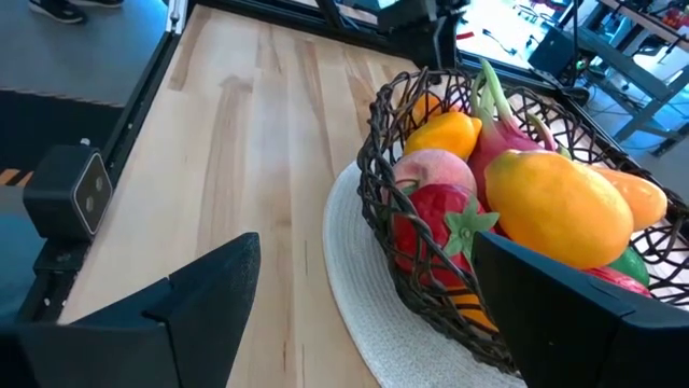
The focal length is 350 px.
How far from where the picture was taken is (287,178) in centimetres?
33.9

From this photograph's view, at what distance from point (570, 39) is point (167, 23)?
150.80 inches

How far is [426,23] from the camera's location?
15.35 inches

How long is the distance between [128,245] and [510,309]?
0.248 meters

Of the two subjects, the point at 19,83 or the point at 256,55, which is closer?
the point at 256,55

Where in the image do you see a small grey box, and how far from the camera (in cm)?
(67, 192), 19.7 cm

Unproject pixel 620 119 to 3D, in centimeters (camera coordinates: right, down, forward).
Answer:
(270.4, -74.2, 335.4)

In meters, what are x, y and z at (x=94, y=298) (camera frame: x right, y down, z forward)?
(-0.154, 0.063, 0.214)

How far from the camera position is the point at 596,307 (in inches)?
2.45

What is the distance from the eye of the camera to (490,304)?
0.319 feet

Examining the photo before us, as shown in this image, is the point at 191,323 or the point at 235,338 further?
the point at 235,338

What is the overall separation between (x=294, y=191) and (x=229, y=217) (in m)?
0.067

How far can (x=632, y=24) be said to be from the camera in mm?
3258

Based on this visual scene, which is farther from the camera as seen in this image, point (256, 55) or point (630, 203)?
point (256, 55)

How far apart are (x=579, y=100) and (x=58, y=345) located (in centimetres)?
92.5

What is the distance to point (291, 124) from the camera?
0.400 metres

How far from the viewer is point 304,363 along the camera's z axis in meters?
0.228

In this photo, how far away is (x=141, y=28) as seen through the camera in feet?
6.576
